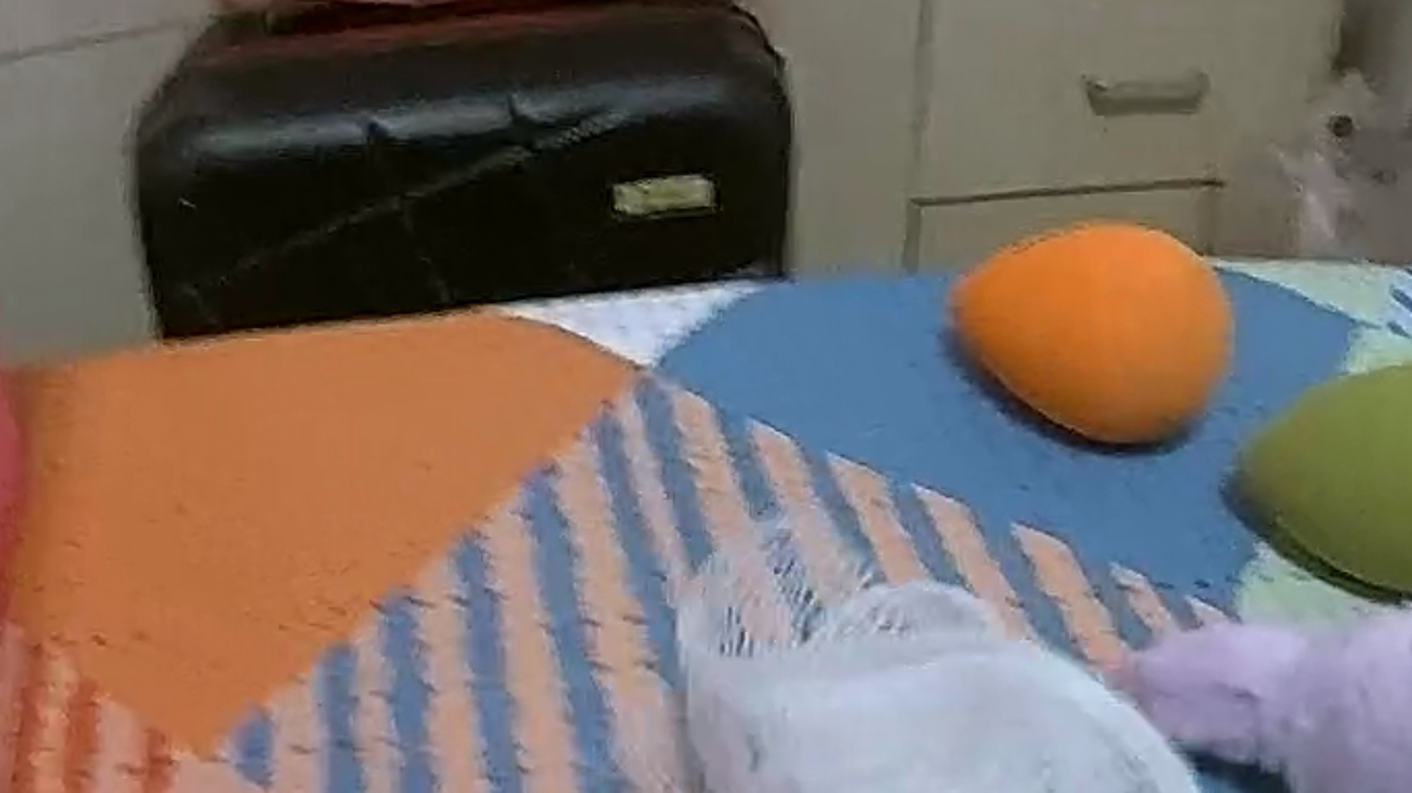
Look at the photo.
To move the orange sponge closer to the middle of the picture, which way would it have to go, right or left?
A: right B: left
B
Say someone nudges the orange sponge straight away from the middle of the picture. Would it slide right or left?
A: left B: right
B
